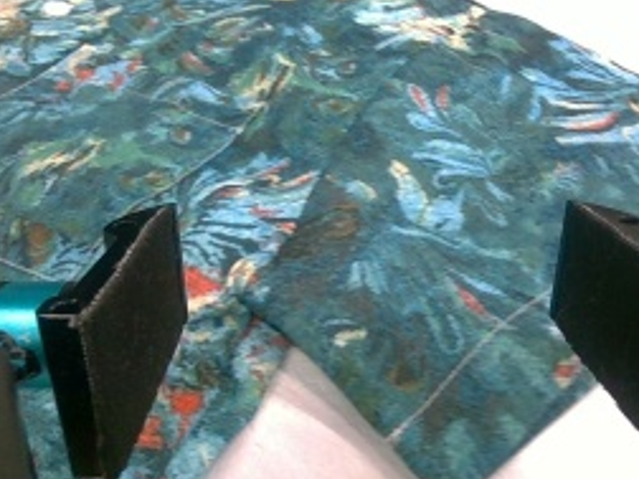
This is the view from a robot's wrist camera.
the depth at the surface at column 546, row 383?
Maybe 134 millimeters.
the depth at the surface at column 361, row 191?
Maybe 178 millimeters.
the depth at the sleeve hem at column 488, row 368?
Maybe 137 millimeters.
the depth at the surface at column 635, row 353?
Maybe 80 millimeters.
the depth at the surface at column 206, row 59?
Maybe 244 millimeters.
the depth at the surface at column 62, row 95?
Maybe 233 millimeters.
